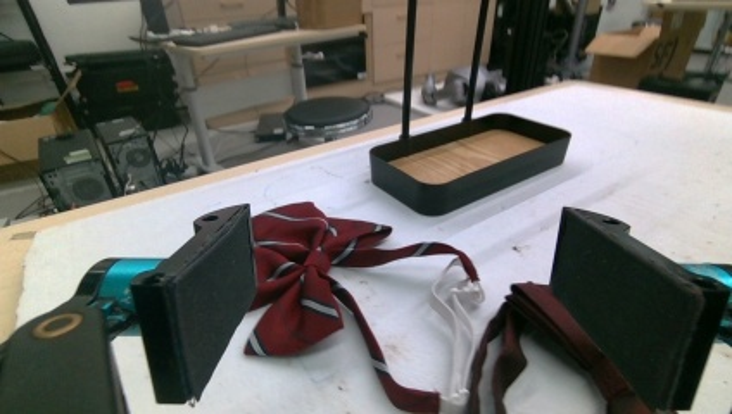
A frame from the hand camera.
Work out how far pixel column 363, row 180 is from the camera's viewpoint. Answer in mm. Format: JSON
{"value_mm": 372}
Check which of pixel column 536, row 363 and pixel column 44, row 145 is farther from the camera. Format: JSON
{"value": "pixel column 44, row 145"}
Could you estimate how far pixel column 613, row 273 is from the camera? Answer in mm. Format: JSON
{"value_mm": 77}
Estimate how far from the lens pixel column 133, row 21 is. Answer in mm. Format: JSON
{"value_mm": 2406}
